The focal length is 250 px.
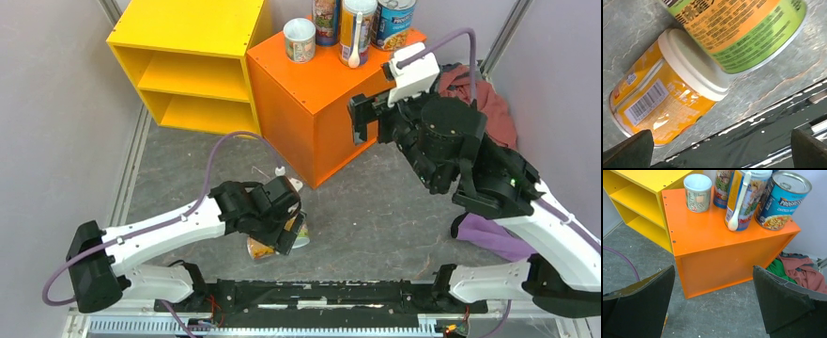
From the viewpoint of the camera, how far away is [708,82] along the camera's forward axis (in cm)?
16.9

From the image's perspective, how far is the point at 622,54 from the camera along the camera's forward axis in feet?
0.73

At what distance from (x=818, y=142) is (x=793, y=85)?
138 mm

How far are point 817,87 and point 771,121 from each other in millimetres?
58

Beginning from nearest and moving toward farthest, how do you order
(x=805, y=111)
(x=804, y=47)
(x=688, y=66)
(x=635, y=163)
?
1. (x=635, y=163)
2. (x=688, y=66)
3. (x=804, y=47)
4. (x=805, y=111)

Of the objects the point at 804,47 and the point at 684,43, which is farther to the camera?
the point at 804,47

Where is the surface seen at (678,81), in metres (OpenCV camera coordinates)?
(-0.024, -0.001, 0.165)

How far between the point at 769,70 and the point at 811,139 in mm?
127

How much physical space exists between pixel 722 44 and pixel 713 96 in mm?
40

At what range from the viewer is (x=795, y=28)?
147 millimetres

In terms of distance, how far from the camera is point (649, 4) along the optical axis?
20.4 cm

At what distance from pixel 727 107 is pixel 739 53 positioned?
0.11 m

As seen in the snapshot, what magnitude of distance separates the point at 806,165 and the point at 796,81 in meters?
0.14

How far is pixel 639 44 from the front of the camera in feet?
0.72

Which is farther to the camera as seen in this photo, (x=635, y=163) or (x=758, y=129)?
(x=758, y=129)

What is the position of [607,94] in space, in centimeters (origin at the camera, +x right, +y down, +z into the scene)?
(-10.2, 1.0, 23.9)

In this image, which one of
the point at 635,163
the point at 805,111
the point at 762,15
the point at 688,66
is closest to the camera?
the point at 635,163

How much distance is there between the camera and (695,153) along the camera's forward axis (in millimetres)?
276

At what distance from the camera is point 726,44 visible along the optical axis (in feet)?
0.49

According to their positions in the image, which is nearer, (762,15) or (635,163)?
(635,163)

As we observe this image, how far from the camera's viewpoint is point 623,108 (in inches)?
7.16

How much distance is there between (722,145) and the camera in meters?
0.27

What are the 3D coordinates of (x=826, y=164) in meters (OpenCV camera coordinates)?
(0.042, 0.031, 0.091)
